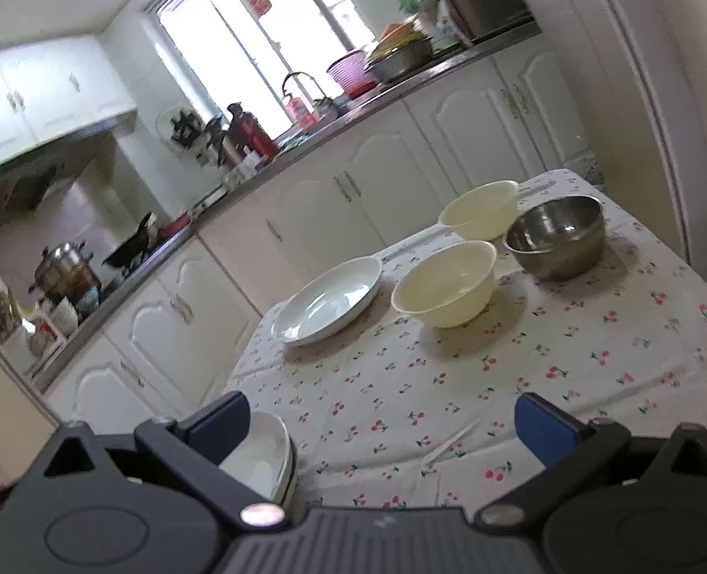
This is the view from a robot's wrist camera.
> Compare the depth of the spot at 343,358 and the spot at 287,232; which is closer to the camera?
the spot at 343,358
> Checking: how far is the spot at 48,193 from the spot at 178,326?
approx 1.0 metres
> What is the depth value of the spot at 48,193?
That's 1.5 metres.
> Please tell me the depth of the spot at 178,326 as seen from the camera.
Estimated at 1.6 metres.
> What's the z-distance of the spot at 91,104 from the camera?
The spot at 91,104 sits about 1.5 metres away.
> I want to know how far the spot at 575,58 is from the spot at 343,358.
Straight line: 0.9 metres.
> How far away does the spot at 575,58 sit from the point where this was shot?
It's about 0.8 metres away.
> Estimate the true distance between the spot at 225,171 and the spot at 287,232.
Best guess: 0.6 metres.
